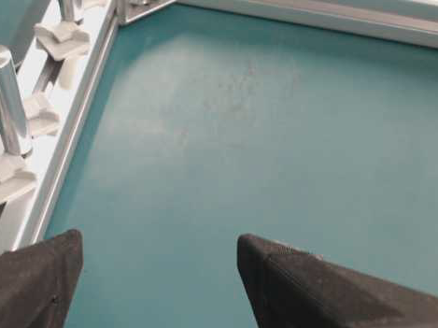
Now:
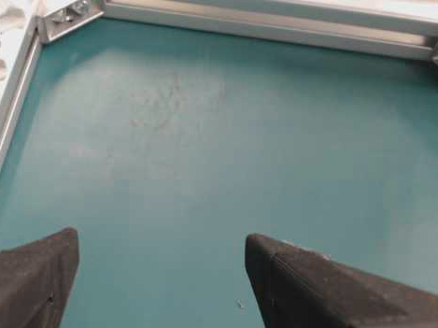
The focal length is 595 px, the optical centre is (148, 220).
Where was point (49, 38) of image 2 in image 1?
[126, 20]
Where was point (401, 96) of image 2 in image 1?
out of view
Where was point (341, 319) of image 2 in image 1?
on the gripper
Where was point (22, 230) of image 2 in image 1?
[97, 201]
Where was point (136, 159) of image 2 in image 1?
[210, 139]
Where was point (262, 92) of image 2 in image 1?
[335, 81]
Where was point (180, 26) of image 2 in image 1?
[254, 15]
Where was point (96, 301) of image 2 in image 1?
[170, 273]
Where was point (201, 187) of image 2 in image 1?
[274, 169]
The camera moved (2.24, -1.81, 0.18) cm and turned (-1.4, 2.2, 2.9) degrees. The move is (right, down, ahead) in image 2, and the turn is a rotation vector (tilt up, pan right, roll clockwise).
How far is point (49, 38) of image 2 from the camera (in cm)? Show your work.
Match in image 1: (126, 20)
Lens distortion: small
Corrected for the turn = (126, 20) rotated by (1.4, -2.2, -2.9) degrees = (92, 5)
Parallax in x = 92 - 49 = 43 px
Pixels from centre = 92 - 148 = -56 px
Depth = (focal length * move right - pixels from centre * move ahead) / parallax = (595 * 2.24 - (-56) * 0.18) / 43 = (1332.8 - (-10.08)) / 43 = 1342.88 / 43 = 31.2 cm
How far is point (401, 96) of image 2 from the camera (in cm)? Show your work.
Match in image 1: out of view, so can't triangulate
Depth ~ 31.4 cm
